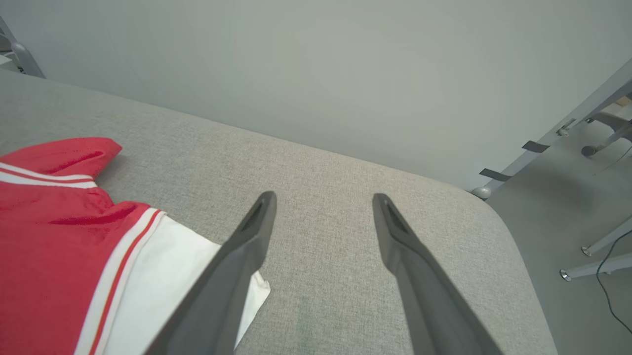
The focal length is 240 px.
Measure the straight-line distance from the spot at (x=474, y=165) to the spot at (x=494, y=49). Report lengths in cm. 24.9cm
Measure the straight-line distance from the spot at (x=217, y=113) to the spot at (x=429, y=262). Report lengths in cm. 58.3cm
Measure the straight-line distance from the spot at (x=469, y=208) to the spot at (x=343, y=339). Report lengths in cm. 26.5cm
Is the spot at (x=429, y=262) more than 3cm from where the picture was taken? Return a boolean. True
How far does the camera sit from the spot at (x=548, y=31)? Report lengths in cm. 32.0cm
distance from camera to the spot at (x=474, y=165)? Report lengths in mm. 519mm
